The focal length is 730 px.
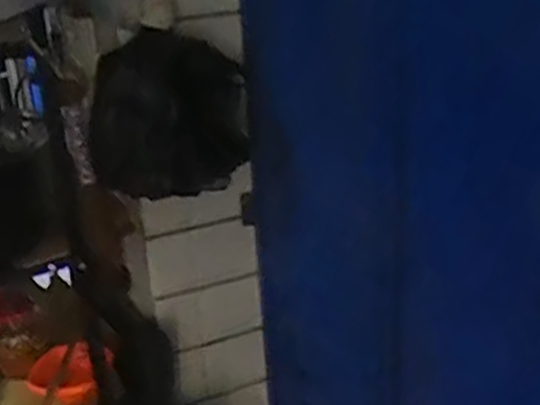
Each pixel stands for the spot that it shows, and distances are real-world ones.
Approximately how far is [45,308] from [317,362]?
456 mm

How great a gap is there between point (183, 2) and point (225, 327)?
0.534 m

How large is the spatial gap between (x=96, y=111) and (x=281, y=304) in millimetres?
442

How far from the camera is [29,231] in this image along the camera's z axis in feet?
3.814

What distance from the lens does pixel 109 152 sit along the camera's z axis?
3.347ft

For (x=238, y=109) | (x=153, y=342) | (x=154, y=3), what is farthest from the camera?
(x=153, y=342)

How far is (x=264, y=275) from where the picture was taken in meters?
1.259

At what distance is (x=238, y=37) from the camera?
1.087 metres

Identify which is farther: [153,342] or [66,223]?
[153,342]

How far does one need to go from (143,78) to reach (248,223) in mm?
382

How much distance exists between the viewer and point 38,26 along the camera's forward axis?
2.898ft

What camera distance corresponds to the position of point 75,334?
1211 millimetres

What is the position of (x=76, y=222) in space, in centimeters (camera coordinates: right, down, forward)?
(-26.3, 2.8, 100.1)

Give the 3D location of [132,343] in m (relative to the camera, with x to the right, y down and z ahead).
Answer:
(-0.229, 0.235, 1.218)

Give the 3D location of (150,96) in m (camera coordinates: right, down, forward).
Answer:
(-0.153, -0.136, 0.942)

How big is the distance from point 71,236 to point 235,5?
406mm

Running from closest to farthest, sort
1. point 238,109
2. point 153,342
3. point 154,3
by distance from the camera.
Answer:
point 154,3 < point 238,109 < point 153,342

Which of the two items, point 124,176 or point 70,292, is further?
point 70,292

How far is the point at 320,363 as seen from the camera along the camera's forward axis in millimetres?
1118

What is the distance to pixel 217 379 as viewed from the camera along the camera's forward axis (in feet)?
4.057

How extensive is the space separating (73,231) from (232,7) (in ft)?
1.299

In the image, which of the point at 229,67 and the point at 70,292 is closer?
the point at 229,67

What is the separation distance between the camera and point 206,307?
4.014ft
